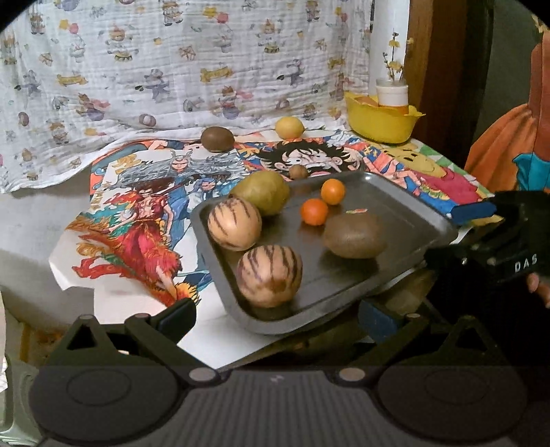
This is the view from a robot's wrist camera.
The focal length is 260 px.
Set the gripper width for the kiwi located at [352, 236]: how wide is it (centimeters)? 4.3 cm.
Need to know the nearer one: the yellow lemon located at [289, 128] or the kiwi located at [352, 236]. The kiwi.
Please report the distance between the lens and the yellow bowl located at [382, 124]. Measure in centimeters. 52.4 cm.
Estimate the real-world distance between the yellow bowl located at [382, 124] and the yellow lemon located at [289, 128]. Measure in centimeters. 22.6 cm.
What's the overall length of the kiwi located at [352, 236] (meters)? 0.061 m.
